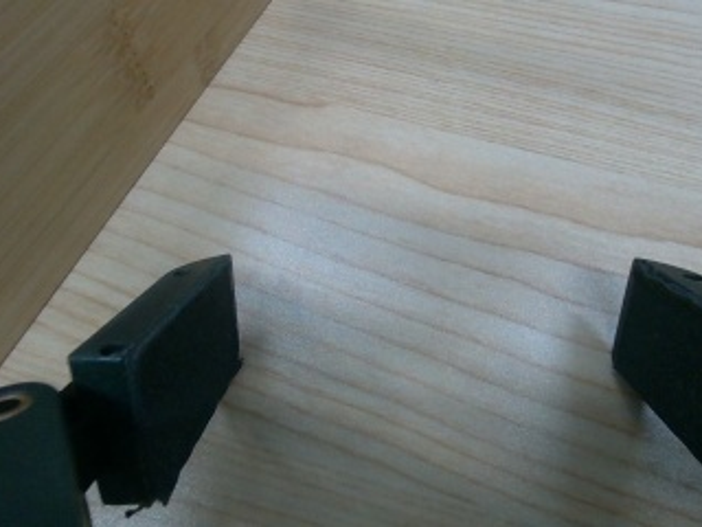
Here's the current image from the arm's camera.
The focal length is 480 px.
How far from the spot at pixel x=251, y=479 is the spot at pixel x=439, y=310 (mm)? approximately 51 mm
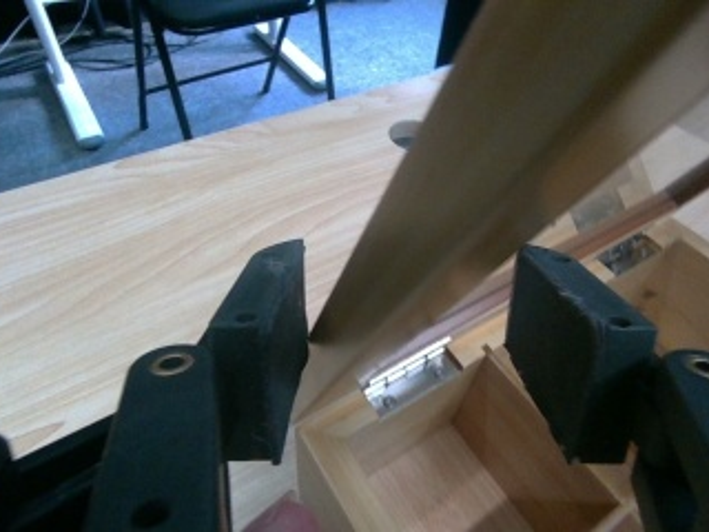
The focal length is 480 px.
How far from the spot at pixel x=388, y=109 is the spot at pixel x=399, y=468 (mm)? approximately 333 mm
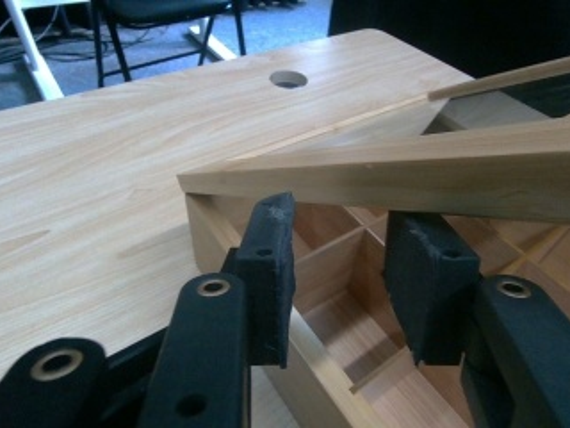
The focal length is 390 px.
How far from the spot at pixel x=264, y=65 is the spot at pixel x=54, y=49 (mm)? approximately 1704 mm
